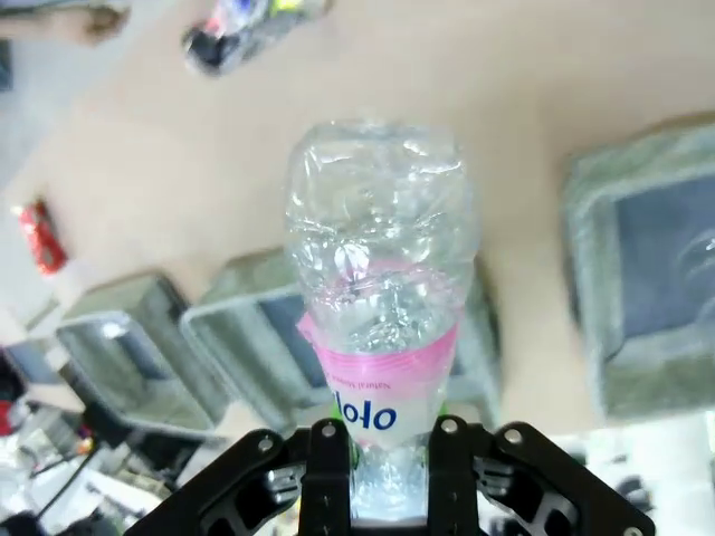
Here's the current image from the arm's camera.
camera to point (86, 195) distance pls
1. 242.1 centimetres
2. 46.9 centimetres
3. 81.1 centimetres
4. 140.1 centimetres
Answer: 2.
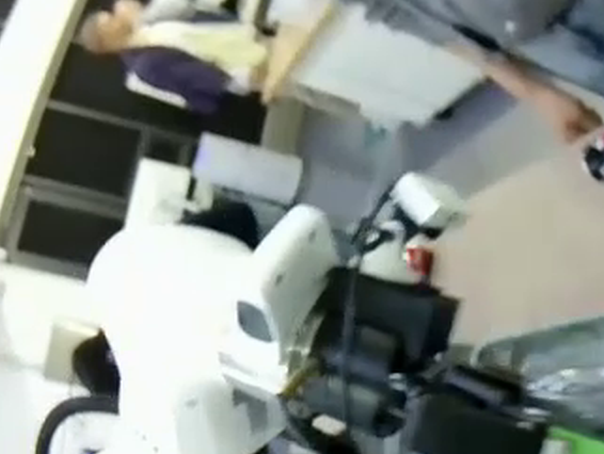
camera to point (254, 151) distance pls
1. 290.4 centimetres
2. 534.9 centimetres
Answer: 2.
